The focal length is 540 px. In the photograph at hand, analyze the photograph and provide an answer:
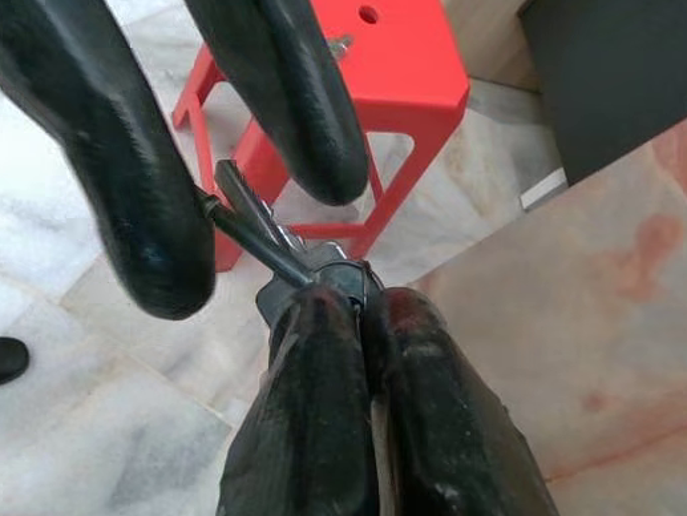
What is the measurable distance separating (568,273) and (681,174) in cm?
6.7

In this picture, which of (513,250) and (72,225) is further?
(72,225)

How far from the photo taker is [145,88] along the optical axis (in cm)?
8.3

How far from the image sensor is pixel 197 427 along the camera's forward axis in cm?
77.2

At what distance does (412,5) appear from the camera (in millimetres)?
687

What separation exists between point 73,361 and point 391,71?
0.572 meters

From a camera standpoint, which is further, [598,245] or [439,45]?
[439,45]

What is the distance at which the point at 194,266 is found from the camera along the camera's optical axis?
0.089 meters

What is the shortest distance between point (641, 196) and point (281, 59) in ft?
0.635

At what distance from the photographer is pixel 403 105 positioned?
65.1cm

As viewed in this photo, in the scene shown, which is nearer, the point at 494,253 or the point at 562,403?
the point at 562,403

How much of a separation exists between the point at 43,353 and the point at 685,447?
29.57 inches

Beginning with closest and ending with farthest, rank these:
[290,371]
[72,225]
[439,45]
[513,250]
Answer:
1. [290,371]
2. [513,250]
3. [439,45]
4. [72,225]

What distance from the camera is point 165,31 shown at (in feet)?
3.314

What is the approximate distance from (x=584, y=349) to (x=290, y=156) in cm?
20.3

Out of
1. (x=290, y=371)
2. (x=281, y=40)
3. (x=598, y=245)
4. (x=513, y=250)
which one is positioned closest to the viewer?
(x=290, y=371)

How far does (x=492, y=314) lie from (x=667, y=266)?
0.342 ft

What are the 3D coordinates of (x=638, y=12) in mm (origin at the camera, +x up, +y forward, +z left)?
(403, 887, -485)

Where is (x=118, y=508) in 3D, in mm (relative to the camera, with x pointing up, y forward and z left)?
(-332, 691, 298)

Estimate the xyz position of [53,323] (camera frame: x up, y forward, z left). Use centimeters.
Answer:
(-9.3, 74.0, 40.7)

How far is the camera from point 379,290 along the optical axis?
0.108 m

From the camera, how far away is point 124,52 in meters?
0.082

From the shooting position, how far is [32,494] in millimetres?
656
